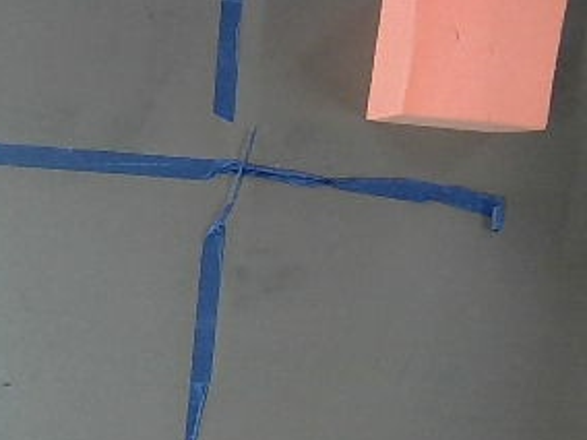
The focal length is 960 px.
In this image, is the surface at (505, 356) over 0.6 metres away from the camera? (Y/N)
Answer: N
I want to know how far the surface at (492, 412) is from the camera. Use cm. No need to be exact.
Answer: 47 centimetres
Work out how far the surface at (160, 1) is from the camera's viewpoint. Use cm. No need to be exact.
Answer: 44 centimetres
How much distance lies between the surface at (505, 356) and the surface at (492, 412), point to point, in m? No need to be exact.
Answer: 0.03 metres
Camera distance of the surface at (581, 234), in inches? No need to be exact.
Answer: 19 inches
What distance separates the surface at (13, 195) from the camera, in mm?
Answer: 436 millimetres
